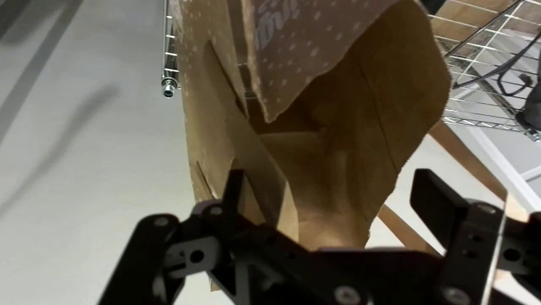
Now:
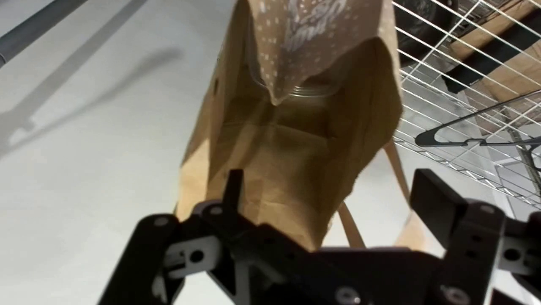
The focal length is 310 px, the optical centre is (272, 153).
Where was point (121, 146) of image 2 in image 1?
[86, 216]
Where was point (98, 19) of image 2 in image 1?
[8, 80]
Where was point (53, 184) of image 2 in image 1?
[16, 293]
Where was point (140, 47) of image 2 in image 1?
[69, 96]
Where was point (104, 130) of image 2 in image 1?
[58, 205]
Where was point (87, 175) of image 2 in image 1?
[56, 265]
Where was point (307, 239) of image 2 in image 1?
hidden
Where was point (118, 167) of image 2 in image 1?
[91, 241]
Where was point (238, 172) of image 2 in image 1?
on the gripper
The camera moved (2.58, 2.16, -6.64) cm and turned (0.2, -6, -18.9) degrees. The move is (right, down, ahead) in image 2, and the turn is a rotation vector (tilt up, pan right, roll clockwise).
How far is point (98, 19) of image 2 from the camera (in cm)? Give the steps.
Match in image 1: (8, 80)
Lens distortion: small
With the camera's turn undone = (8, 80) rotated by (-0.2, 6, 18.9) degrees = (93, 16)
Shift in x = 93 - 98 = -5 px, too small to triangulate
Estimated depth ≈ 76.4 cm
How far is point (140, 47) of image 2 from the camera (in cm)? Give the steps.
Match in image 1: (69, 96)
Lens distortion: small
With the camera's turn undone = (69, 96) rotated by (-0.2, 6, 18.9) degrees = (139, 46)
Shift in x = 139 - 140 = -1 px, too small to triangulate
Estimated depth ≈ 76.3 cm
